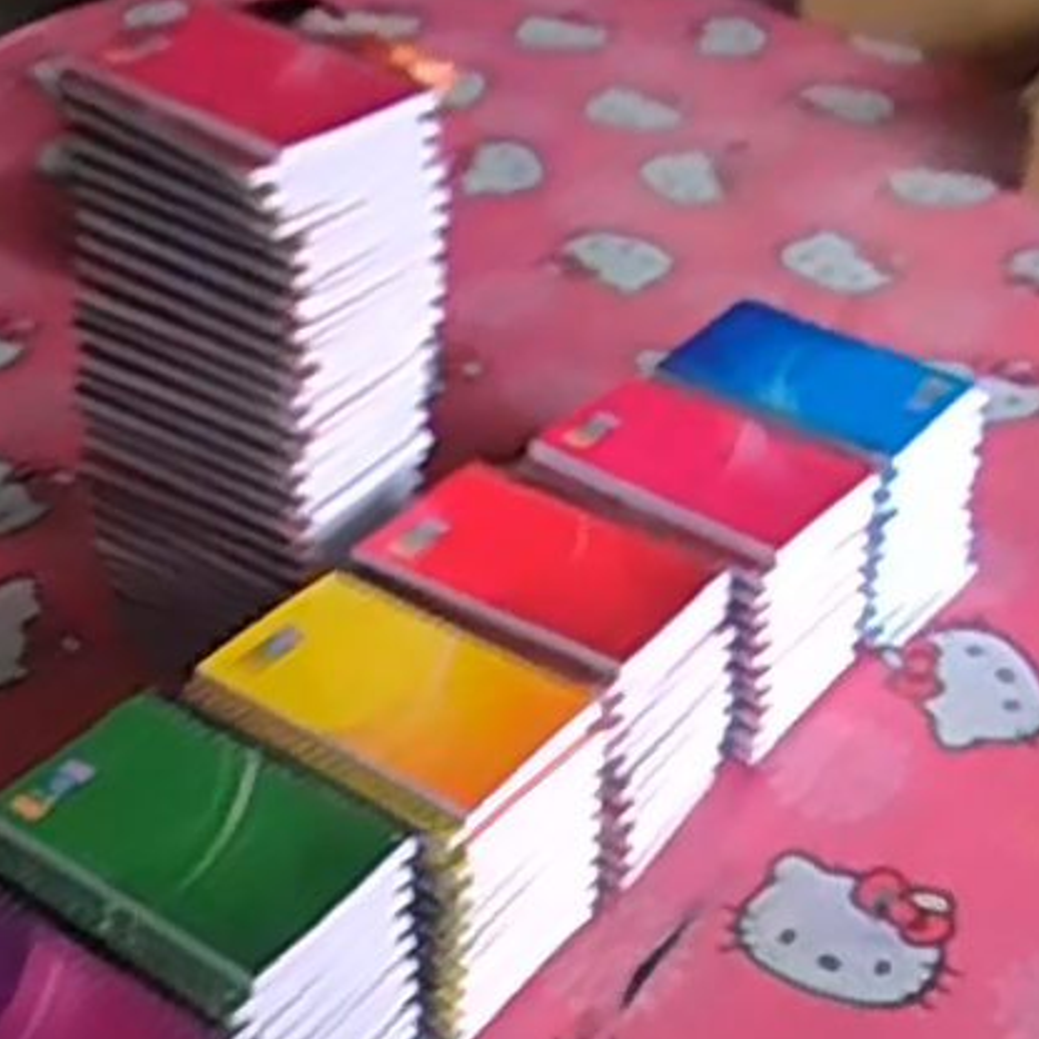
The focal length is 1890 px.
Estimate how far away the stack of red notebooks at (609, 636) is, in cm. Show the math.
Edges: (448, 475), (705, 795)
Actual size: about 17.5 cm
Size in the image = sqrt((705 - 448)^2 + (795 - 475)^2) = 410 px
Depth = focal length * actual size / size in the image = 1890 * 17.5 / 410 = 80.7 cm
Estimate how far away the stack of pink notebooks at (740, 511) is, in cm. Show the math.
Edges: (620, 384), (831, 687)
Actual size: about 16.9 cm
Size in the image = sqrt((831 - 620)^2 + (687 - 384)^2) = 369 px
Depth = focal length * actual size / size in the image = 1890 * 16.9 / 369 = 86.6 cm
